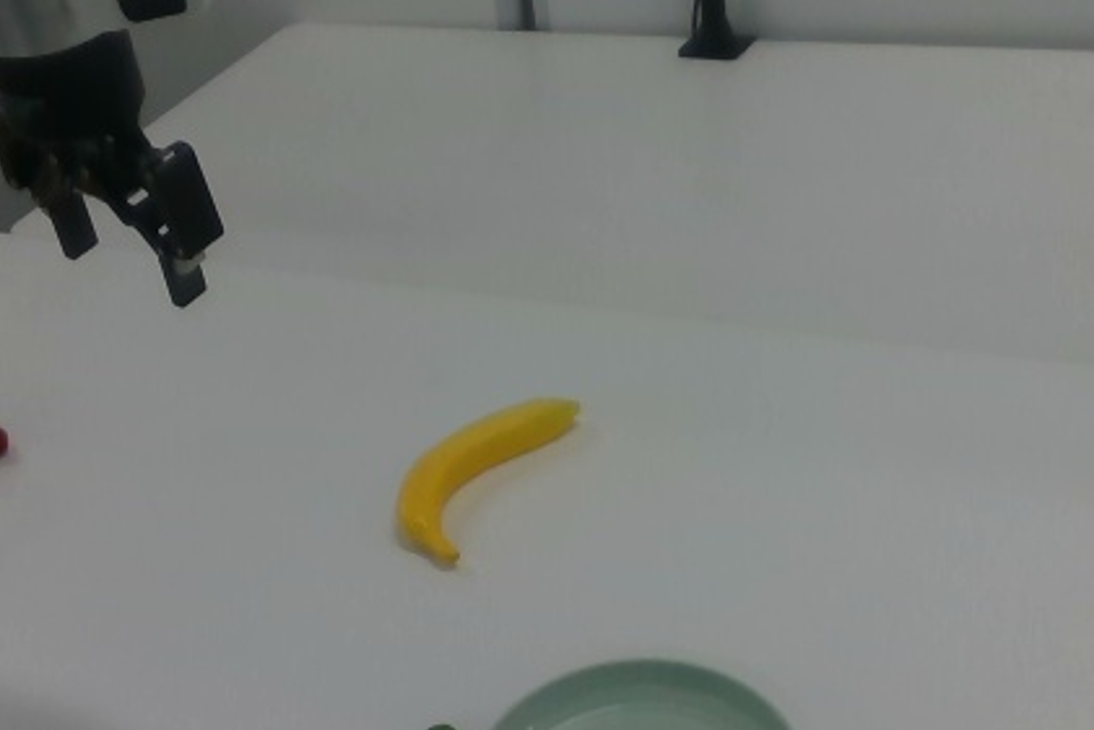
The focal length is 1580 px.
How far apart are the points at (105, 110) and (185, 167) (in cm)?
5.0
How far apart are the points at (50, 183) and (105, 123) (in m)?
0.081
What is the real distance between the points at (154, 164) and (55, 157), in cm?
7.4
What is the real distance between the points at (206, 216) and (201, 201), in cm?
1.0
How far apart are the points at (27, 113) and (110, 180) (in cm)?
6.1
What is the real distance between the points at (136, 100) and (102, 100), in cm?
2.4
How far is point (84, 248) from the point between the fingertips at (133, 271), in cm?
4.3
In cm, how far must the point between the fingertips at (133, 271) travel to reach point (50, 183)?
7.3
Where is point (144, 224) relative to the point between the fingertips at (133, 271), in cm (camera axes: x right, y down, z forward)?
2.1, -2.1, -6.8
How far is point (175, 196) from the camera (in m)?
0.829
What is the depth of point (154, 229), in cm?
85.6
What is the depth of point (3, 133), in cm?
88.9
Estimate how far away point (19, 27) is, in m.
0.766
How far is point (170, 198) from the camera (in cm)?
82.7
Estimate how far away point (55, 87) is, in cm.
79.6
